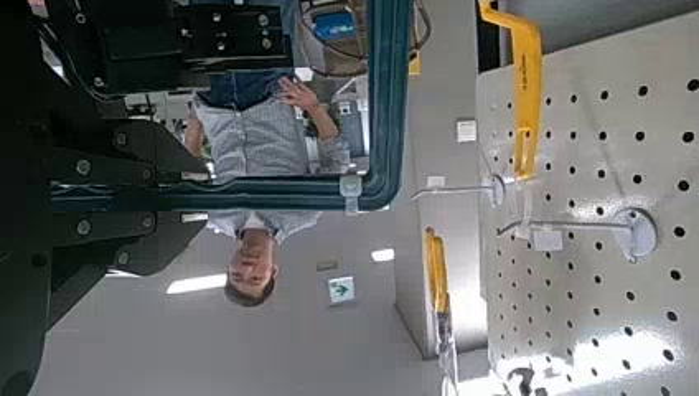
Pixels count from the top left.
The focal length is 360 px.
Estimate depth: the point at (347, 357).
2.95 m.
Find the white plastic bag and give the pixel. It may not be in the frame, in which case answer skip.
skip
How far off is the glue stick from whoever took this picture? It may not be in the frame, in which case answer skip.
skip
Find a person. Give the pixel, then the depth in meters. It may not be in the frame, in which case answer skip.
(264, 141), 1.34 m
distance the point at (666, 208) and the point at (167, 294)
3.59 m.
